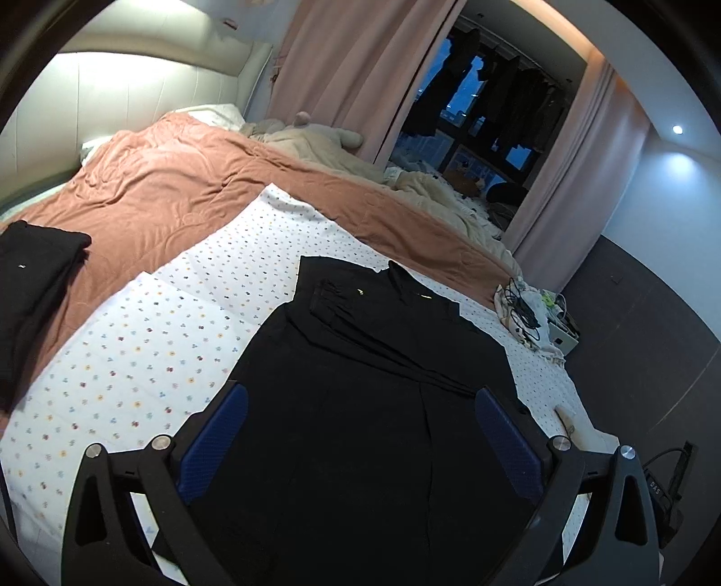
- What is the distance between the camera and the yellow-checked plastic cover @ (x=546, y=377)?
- not found
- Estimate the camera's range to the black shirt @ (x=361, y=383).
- 387 millimetres
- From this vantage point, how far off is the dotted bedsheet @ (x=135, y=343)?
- 257 millimetres
